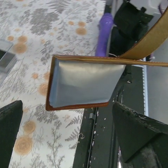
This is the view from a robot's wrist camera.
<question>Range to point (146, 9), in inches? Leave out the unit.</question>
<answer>14.3</answer>
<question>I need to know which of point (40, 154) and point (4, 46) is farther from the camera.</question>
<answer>point (4, 46)</answer>
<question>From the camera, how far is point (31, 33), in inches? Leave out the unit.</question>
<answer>19.5</answer>
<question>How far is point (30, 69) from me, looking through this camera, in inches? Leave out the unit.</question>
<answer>16.5</answer>
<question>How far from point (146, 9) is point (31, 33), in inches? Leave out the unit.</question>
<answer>13.7</answer>
